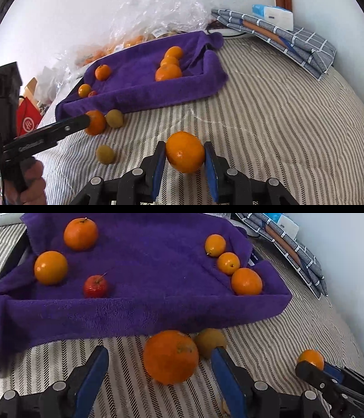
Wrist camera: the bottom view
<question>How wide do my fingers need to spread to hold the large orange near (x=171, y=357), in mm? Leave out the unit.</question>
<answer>40</answer>
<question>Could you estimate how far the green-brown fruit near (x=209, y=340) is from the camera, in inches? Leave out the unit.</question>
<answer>5.7</answer>
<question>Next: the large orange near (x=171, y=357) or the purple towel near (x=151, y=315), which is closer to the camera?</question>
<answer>large orange</answer>
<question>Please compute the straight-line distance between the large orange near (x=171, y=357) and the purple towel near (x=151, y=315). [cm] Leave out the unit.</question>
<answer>3.8</answer>
